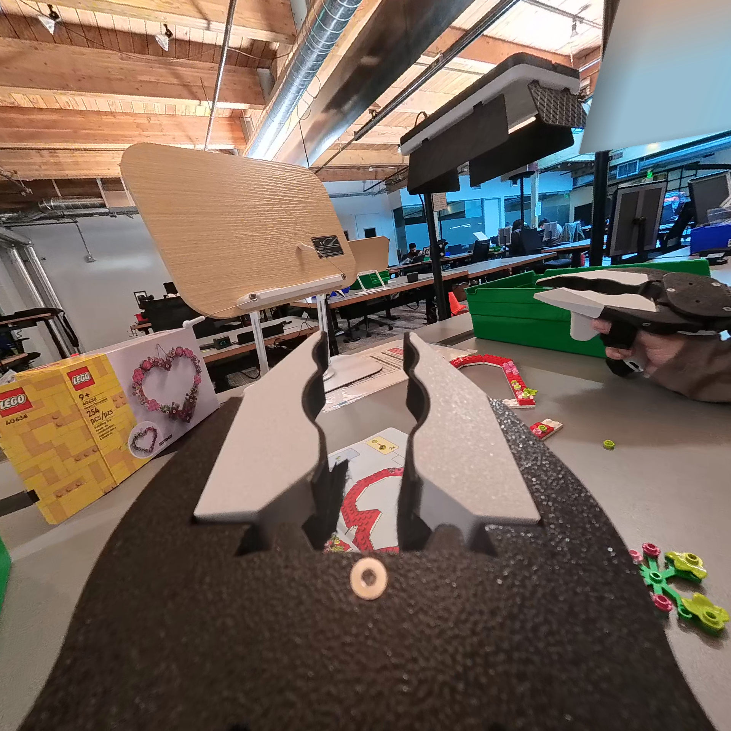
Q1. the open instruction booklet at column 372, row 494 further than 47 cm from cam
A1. Nope

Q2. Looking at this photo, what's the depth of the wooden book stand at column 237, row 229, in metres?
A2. 0.451 m

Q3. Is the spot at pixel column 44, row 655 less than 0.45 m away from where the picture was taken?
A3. Yep

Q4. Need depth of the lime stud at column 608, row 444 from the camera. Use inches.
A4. 10.5 in

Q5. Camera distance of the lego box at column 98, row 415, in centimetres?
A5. 32.9 cm

